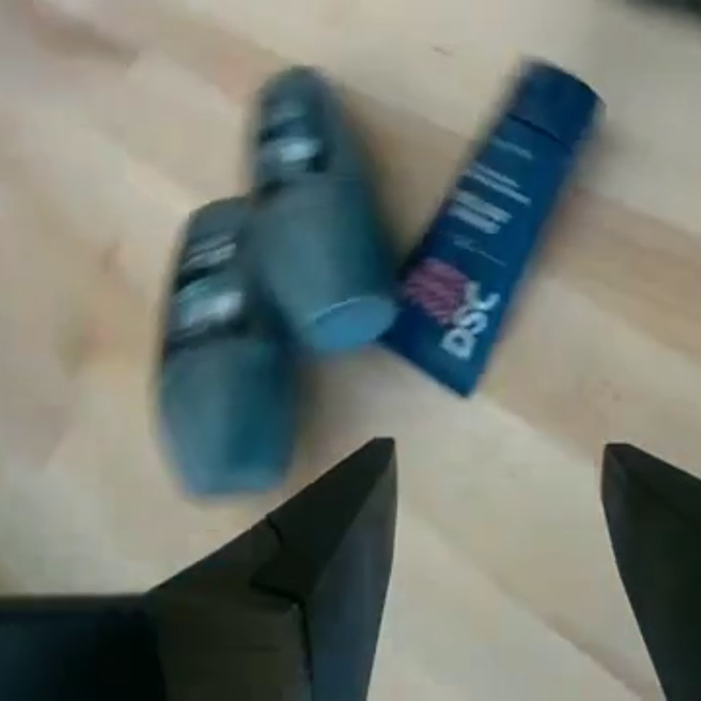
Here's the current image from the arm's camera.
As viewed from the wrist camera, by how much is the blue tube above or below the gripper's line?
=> 27 millimetres up
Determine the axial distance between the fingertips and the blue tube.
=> About 103 millimetres
